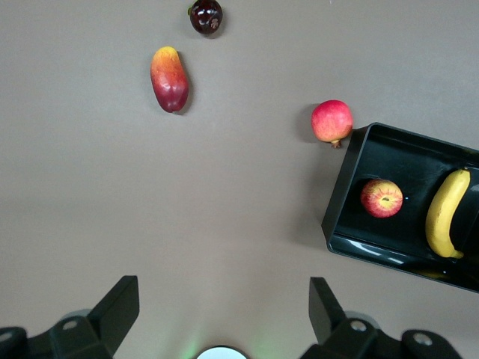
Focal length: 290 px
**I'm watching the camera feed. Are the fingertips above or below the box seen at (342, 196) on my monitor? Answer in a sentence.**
In the picture, the fingertips are below the box seen at (342, 196).

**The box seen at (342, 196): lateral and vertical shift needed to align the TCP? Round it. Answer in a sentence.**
Depth aside, aligning with the box needs a move of 19 cm right and 1 cm up.

